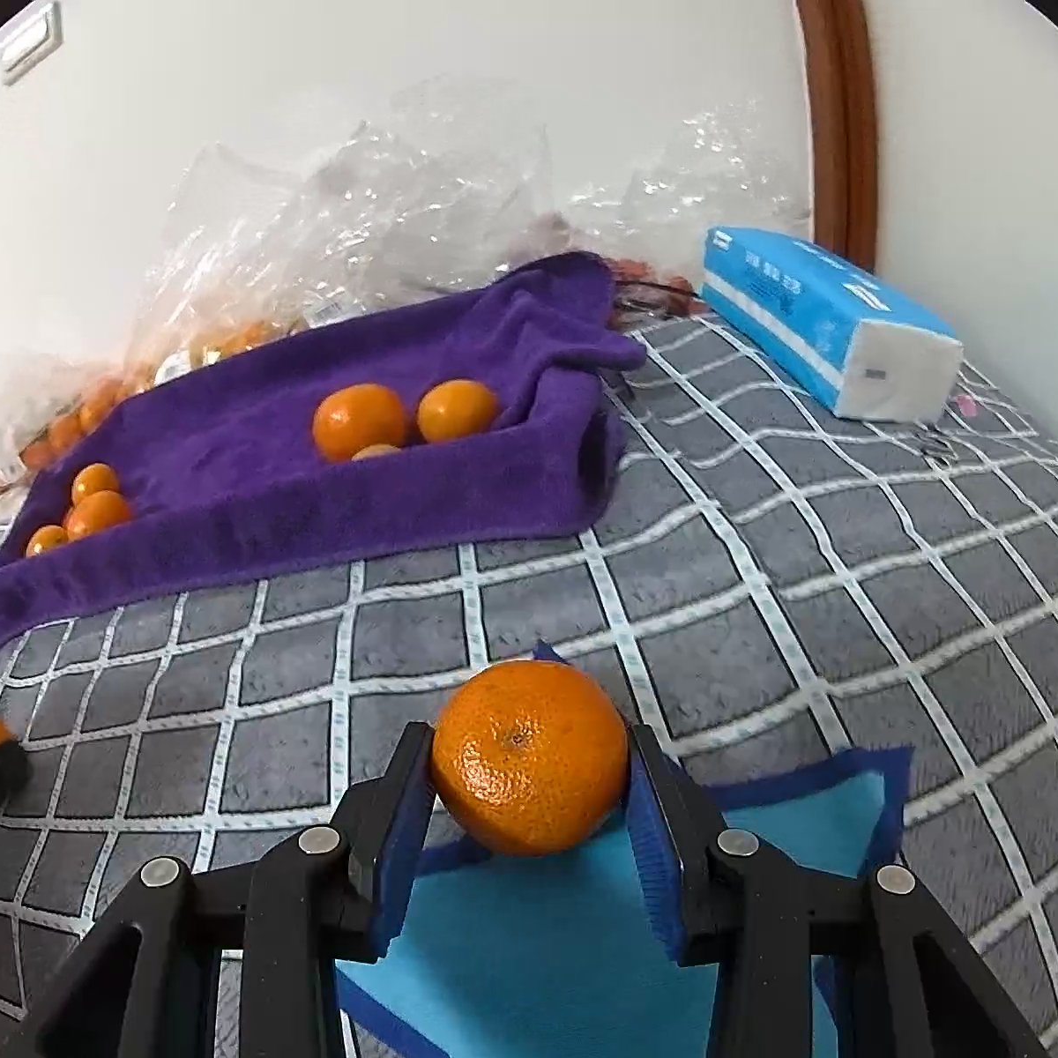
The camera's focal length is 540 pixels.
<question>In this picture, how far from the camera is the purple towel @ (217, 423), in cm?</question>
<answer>31.5 centimetres</answer>
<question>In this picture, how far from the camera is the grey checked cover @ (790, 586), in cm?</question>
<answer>15.3 centimetres</answer>
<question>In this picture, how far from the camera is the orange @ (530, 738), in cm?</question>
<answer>10.1 centimetres</answer>
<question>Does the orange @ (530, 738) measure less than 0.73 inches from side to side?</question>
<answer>No</answer>
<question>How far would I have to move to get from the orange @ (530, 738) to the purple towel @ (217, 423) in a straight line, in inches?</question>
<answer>13.3 inches</answer>
